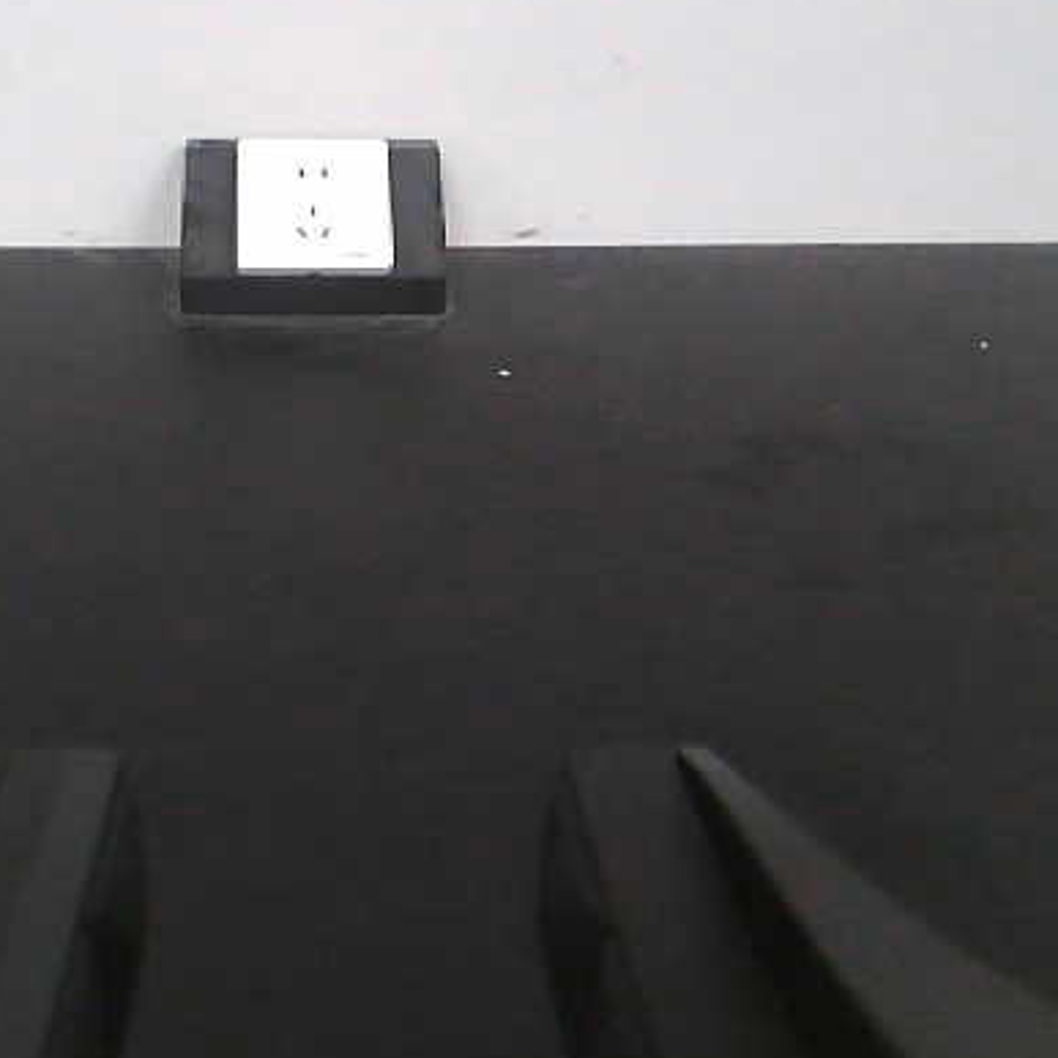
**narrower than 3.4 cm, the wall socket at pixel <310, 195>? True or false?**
False

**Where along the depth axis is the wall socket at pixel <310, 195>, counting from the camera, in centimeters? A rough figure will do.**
The estimated depth of the wall socket at pixel <310, 195> from the camera is 75 cm.

